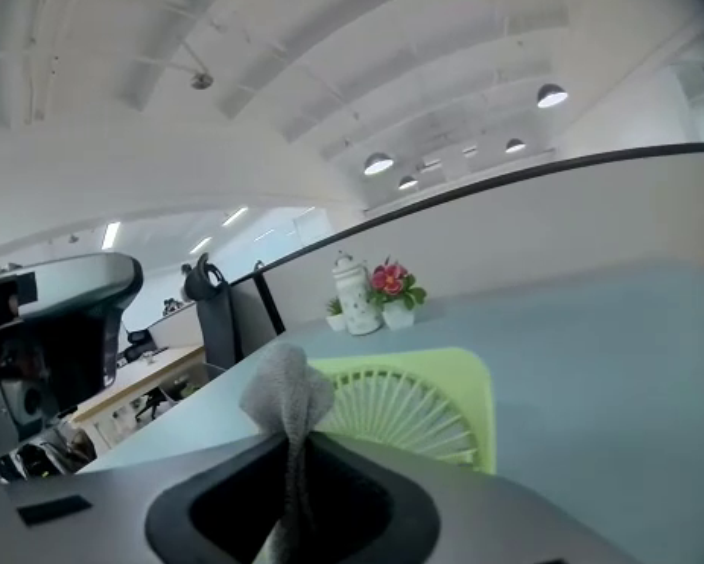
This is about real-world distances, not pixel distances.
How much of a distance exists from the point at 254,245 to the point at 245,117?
120.81 inches

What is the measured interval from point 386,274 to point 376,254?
0.655 feet

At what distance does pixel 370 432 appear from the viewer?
0.118m

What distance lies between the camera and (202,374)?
0.922 metres

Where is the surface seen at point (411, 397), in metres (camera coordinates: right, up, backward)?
(0.035, -0.063, -0.119)

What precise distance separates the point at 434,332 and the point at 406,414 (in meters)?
0.341

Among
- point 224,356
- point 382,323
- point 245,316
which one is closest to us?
point 382,323

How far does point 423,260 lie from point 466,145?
234.92 inches

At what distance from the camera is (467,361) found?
0.382 feet

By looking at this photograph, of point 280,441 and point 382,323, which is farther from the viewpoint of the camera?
point 382,323

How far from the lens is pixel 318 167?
15.775 feet

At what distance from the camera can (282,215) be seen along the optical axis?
512.7cm

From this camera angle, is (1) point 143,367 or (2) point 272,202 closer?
(1) point 143,367

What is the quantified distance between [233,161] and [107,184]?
70.81 inches

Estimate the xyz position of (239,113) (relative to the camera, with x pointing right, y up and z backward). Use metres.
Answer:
(-1.504, 2.553, -2.775)

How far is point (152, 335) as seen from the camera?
1.523m

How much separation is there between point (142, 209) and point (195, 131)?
1428 mm

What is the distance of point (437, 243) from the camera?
584 millimetres

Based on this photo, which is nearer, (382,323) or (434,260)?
(382,323)

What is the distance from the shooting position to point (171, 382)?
2.636 ft

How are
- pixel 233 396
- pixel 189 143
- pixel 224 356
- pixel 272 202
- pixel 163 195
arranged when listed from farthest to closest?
pixel 272 202 > pixel 189 143 > pixel 163 195 > pixel 224 356 > pixel 233 396

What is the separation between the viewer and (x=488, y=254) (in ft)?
1.777

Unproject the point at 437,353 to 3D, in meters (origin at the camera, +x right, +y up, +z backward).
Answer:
(0.049, -0.039, -0.124)
